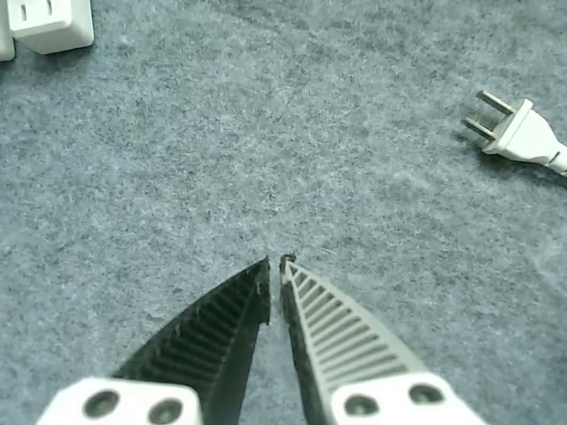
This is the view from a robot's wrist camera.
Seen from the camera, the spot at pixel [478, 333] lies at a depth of 16.9 centimetres.
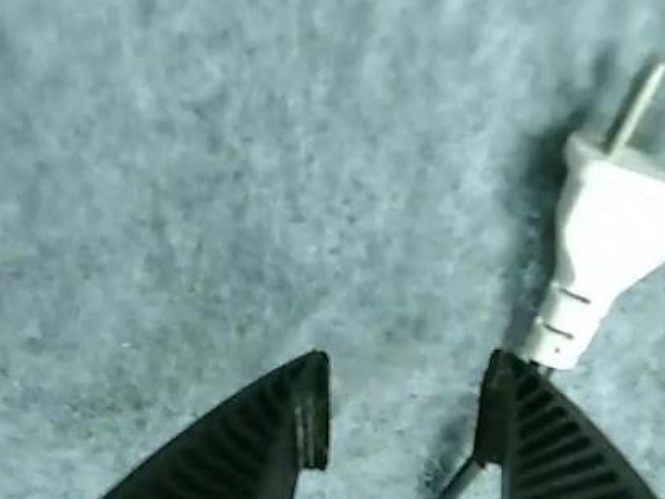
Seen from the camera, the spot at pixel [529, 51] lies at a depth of 11.0 centimetres.
